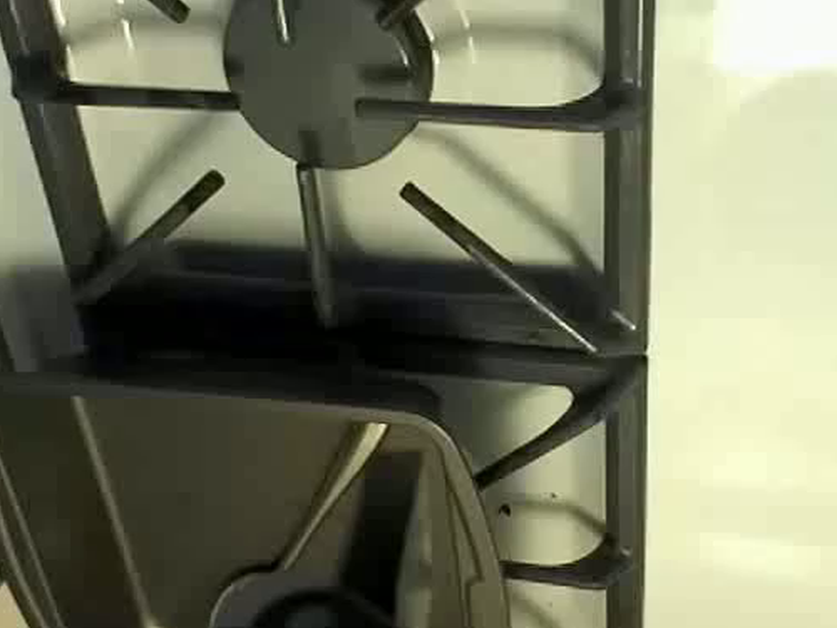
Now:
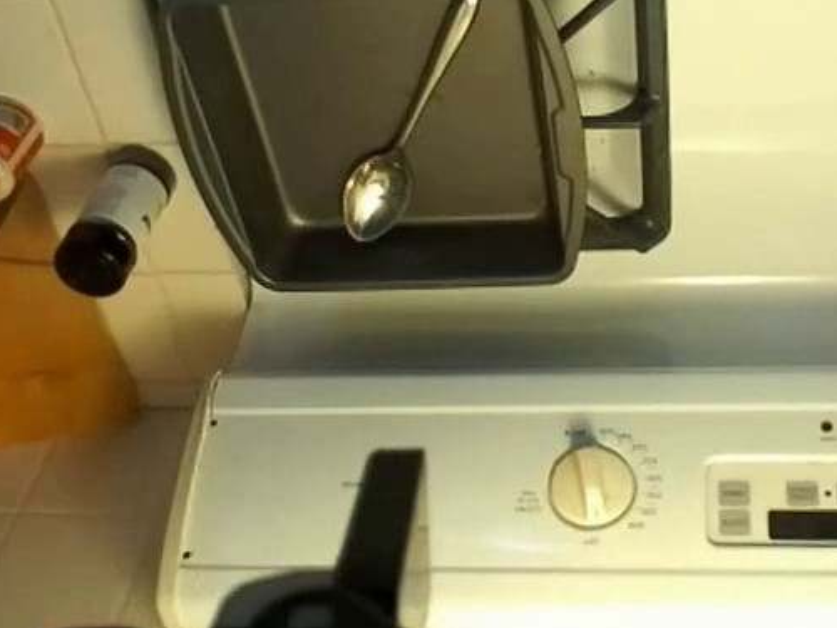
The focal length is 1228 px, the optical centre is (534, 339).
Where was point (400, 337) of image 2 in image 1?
out of view
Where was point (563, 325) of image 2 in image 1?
out of view
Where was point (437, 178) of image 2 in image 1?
hidden
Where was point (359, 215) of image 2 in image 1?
out of view
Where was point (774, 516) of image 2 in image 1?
out of view
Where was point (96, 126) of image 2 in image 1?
out of view
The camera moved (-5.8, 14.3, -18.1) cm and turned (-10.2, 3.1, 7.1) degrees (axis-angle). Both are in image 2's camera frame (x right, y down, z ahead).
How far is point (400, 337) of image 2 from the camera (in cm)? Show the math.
Same point in image 1: out of view, so can't triangulate
Depth by eye ≈ 88.3 cm
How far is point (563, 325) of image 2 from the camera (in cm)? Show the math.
Same point in image 1: out of view, so can't triangulate
Depth by eye ≈ 87.9 cm
